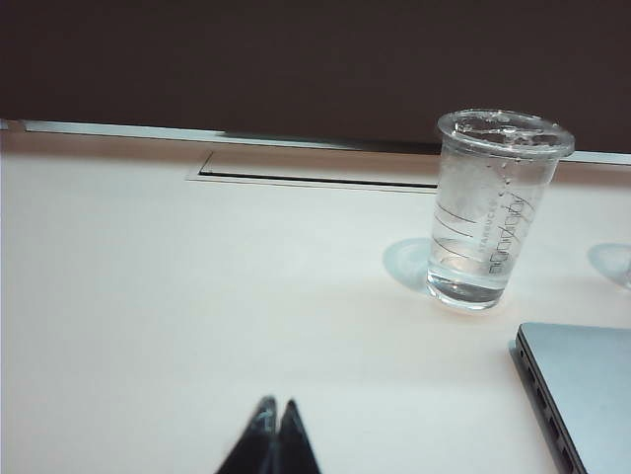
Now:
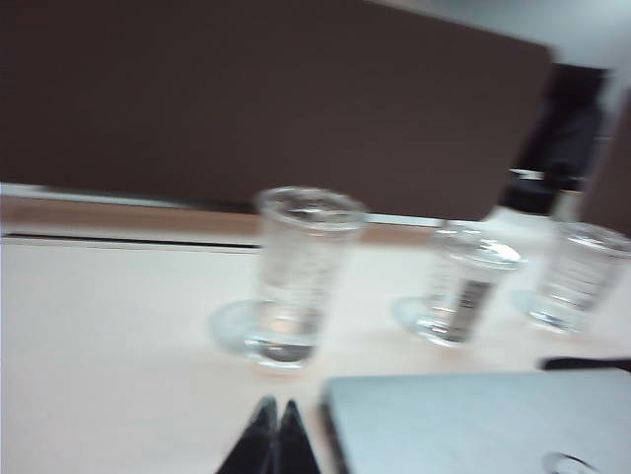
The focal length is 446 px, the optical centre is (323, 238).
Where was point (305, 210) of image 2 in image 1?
[496, 132]
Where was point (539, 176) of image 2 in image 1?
out of view
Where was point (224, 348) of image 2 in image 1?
[400, 284]
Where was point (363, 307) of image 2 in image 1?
[555, 252]
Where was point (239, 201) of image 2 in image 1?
[408, 141]
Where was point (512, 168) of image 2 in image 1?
out of view
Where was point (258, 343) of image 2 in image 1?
[439, 280]
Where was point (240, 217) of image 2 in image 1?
[409, 158]
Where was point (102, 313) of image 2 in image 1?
[286, 245]
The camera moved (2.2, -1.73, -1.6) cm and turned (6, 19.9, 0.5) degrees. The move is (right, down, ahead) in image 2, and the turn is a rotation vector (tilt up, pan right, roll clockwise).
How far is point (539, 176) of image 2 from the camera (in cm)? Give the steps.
Same point in image 1: out of view, so can't triangulate
Depth by eye ≈ 120.5 cm
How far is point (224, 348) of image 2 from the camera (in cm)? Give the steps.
Same point in image 1: (400, 284)
Lens distortion: small
Corrected for the turn = (400, 284) rotated by (-6, -19.9, -0.5) degrees = (244, 332)
Disparity in x = 244 − 224 = 20 px
Pixels from centre = 244 − 323 = -79 px
Depth = (focal length × move right − pixels from centre × move ahead) ÷ disparity = (446 × 2.2 − (-79) × (-1.6)) ÷ 20 = (981.2 − 126.4) ÷ 20 = 854.8 ÷ 20 = 42.7 cm
